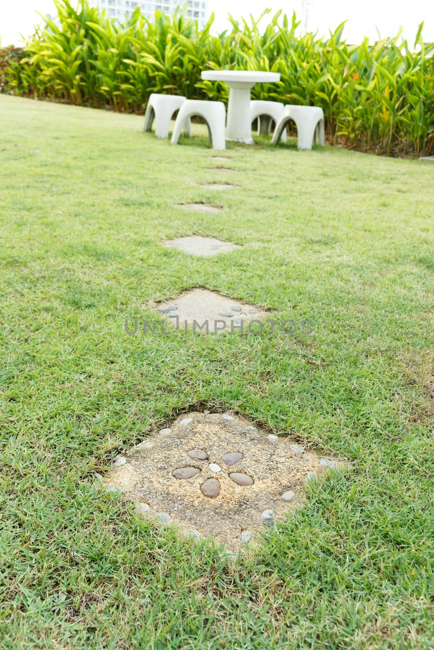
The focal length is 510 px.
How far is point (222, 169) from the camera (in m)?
4.87
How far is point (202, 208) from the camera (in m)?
3.44
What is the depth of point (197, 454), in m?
1.28
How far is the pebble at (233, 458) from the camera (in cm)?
127.4
